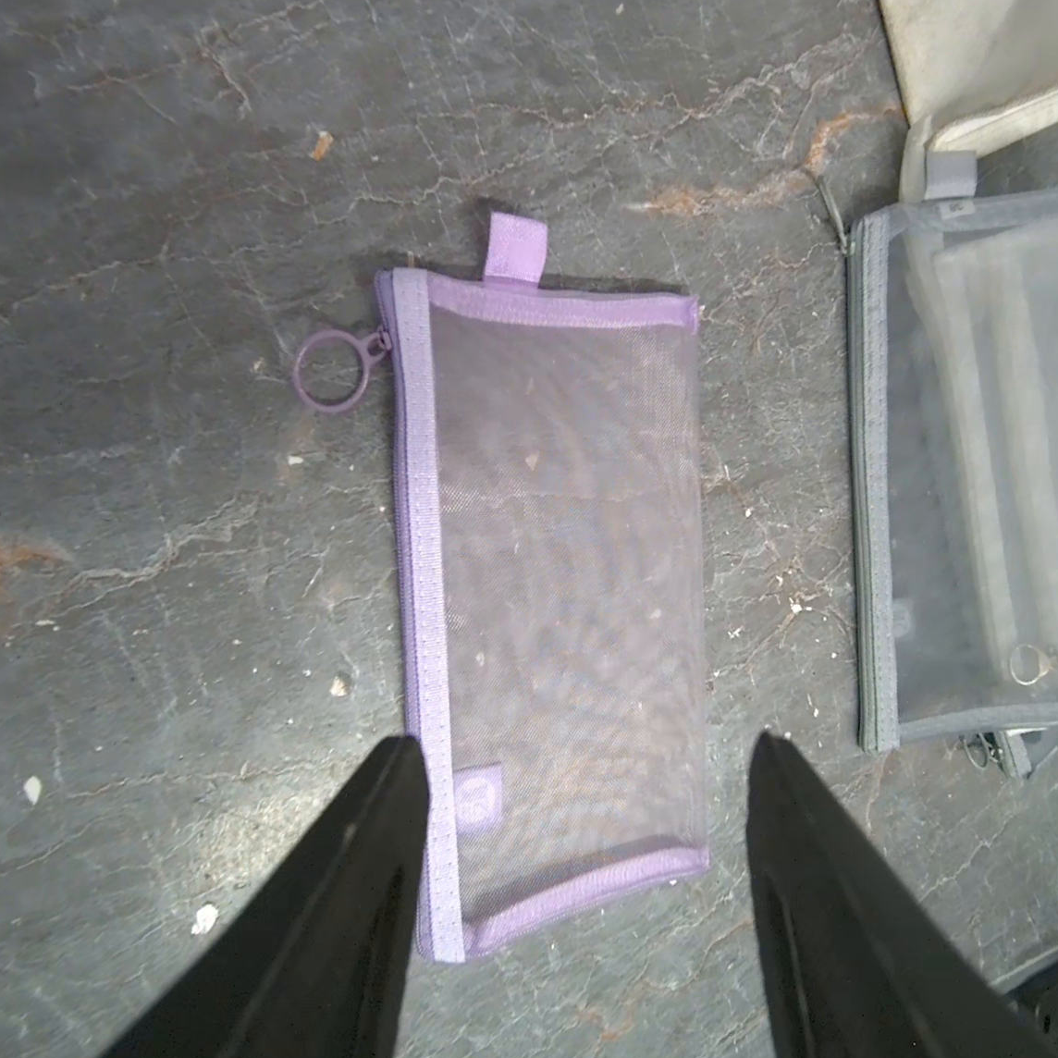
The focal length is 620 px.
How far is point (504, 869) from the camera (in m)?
0.224
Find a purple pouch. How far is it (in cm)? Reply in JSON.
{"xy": [547, 553], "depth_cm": 22.7}
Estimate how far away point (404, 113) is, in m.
0.201
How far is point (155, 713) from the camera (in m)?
0.180
